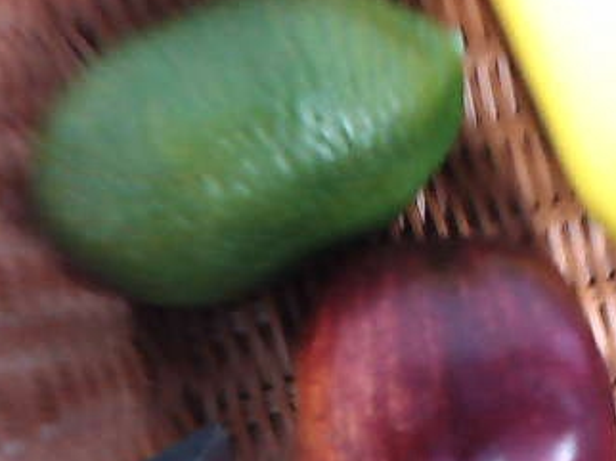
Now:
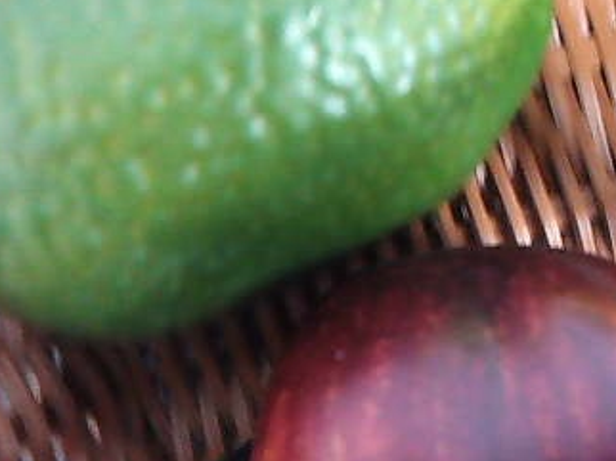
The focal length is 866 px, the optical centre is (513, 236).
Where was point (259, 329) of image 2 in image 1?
[268, 318]
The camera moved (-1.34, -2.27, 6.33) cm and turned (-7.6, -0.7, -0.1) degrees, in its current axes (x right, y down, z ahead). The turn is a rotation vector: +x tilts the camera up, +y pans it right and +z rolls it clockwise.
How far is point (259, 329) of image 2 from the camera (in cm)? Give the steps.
Same point in image 1: (268, 318)
Lens distortion: small
With the camera's turn undone = (268, 318) rotated by (7.6, 0.7, 0.1) degrees = (280, 202)
Disparity in y = 202 - 329 = -127 px
Pixels from centre = 202 - 236 = -34 px
Depth = (focal length * move down - pixels from centre * move ahead) / disparity = (866 * (-2.27) - (-34) * 6.33) / (-127) = (-1965.82 - (-215.22)) / (-127) = -1750.6 / (-127) = 13.8 cm
